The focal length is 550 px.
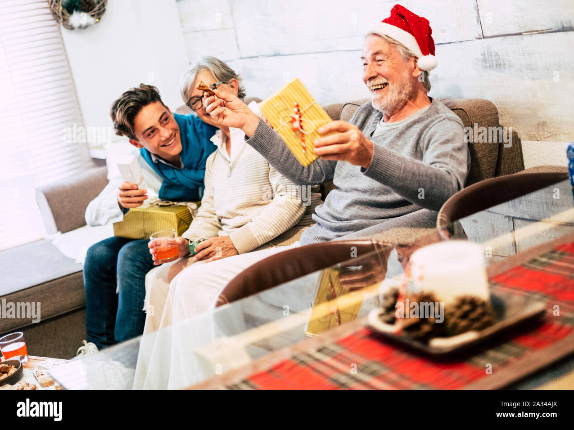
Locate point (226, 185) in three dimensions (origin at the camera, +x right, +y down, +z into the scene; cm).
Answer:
(-26, -13, 232)

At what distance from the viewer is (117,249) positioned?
8.82 feet

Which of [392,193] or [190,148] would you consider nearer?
[392,193]

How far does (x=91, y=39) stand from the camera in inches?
156

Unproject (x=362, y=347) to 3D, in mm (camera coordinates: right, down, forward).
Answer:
(106, 186, 764)

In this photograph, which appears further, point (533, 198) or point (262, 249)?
point (262, 249)

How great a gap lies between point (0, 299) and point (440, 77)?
2217 millimetres

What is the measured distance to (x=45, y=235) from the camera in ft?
12.9

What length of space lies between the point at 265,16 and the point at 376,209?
68.5 inches

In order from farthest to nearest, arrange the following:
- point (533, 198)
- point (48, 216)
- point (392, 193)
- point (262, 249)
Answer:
point (48, 216)
point (262, 249)
point (392, 193)
point (533, 198)

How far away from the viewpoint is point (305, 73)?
2940mm

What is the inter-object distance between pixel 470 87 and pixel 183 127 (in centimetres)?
127

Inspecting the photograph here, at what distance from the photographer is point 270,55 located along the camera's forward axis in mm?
3170

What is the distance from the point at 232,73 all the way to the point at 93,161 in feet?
6.98

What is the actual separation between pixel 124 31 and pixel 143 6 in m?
0.24

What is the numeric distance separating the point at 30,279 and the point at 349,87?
1.84 metres

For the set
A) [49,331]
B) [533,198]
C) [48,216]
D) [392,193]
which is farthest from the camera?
[48,216]

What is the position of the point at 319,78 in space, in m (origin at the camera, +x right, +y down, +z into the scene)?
(0.17, -0.72, 2.86)

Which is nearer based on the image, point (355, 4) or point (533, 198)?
point (533, 198)

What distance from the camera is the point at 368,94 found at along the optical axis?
2.58m

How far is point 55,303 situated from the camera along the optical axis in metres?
2.69

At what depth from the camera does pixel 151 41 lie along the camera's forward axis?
4035 millimetres

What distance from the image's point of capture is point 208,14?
3.60 meters
